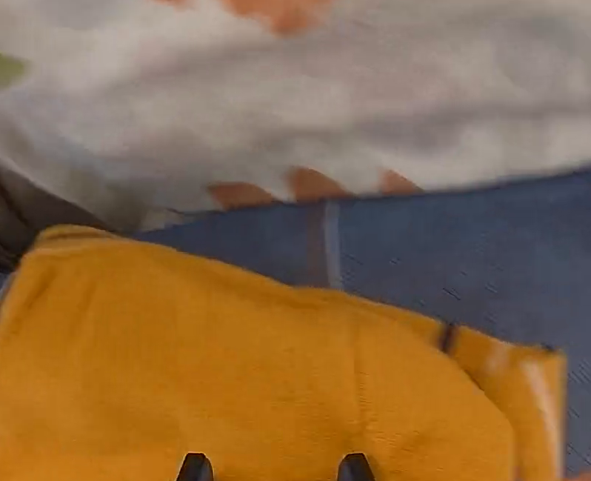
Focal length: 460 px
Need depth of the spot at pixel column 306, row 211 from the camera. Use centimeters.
About 22.1 cm
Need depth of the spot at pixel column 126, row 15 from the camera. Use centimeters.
About 14.6 cm
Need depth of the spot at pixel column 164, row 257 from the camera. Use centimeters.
About 15.9 cm
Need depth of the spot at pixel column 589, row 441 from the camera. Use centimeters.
About 12.0 cm
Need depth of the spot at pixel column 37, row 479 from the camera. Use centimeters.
About 10.6 cm
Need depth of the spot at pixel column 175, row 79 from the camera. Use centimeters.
About 17.8 cm
